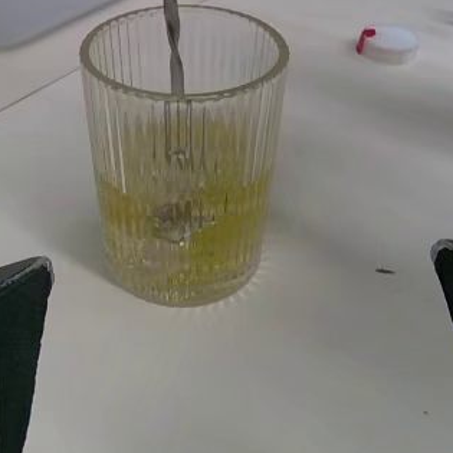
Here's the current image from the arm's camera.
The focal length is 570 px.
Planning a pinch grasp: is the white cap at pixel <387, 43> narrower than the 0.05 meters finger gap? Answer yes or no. Yes
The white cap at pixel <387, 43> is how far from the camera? ~37.4 centimeters
